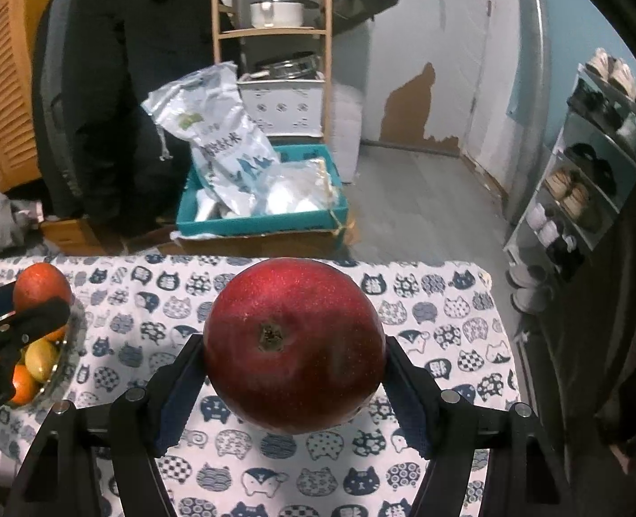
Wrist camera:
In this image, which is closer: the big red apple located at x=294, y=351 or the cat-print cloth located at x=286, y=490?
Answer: Pretty sure it's the big red apple.
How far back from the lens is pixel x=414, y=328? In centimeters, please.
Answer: It's roughly 36.2cm from the lens.
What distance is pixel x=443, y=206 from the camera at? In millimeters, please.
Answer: I'd estimate 1200mm.
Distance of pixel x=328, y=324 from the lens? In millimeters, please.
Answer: That's 86mm.
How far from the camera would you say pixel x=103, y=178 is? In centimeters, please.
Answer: Roughly 49.0cm.
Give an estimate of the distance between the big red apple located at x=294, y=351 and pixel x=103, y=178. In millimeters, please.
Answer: Around 681mm.
